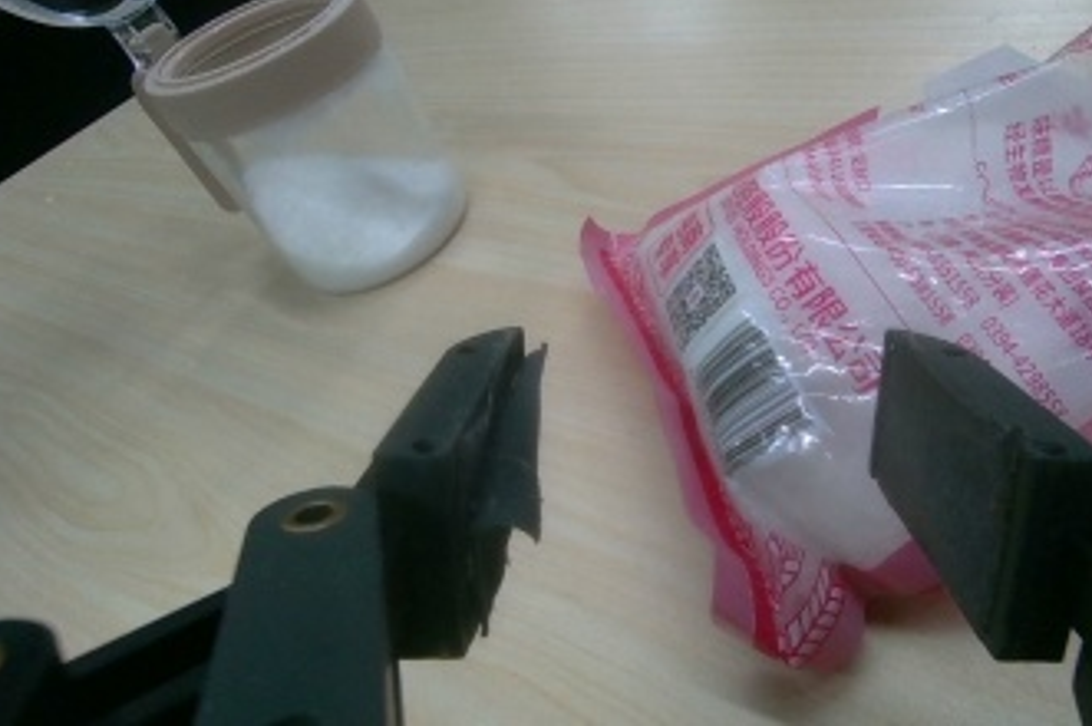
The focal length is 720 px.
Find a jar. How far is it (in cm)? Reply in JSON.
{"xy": [328, 146], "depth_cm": 24.5}
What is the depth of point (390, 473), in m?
0.07
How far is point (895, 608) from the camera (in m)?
0.15
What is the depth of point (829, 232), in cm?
15.8
